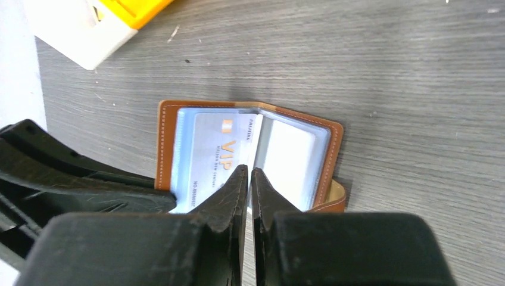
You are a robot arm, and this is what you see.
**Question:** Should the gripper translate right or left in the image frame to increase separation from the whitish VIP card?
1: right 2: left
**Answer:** 1

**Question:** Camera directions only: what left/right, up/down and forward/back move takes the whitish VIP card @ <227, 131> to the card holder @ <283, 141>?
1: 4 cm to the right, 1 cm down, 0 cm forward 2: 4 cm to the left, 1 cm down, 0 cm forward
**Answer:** 1

